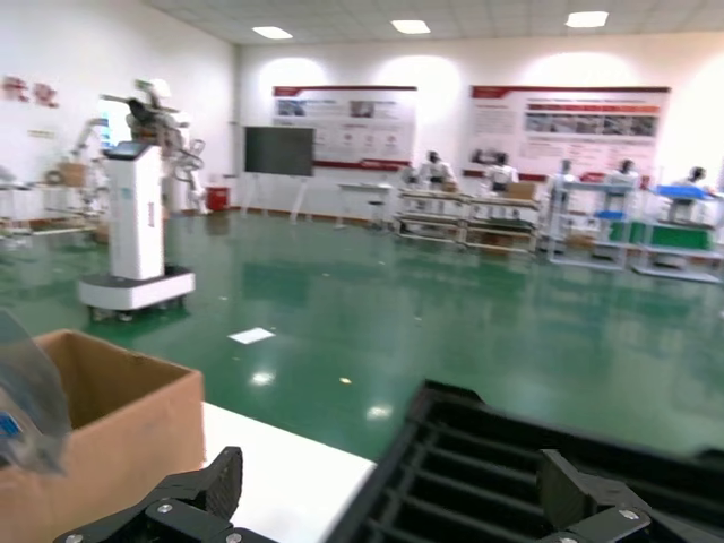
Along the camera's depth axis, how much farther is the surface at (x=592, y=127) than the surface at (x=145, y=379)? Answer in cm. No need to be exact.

approx. 537 cm

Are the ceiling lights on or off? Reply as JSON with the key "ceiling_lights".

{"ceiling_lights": "on"}

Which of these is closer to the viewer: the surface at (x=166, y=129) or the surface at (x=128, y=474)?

the surface at (x=128, y=474)

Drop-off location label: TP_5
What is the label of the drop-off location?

The label is TP_5.

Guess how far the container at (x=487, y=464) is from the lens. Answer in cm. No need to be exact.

approx. 42 cm

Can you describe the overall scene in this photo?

This is a large bright room with a glossy green floor, white walls and ceiling lights. A tall white wheeled robot stands on the left, and humanoid-looking robots stand near carts and racks along the back wall beneath large posters. In the foreground are a brown box, a white surface, a black slatted tray and parts of a dark gripper.

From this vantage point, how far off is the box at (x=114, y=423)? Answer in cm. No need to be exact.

approx. 40 cm

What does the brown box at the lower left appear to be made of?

It appears to be made of cardboard.

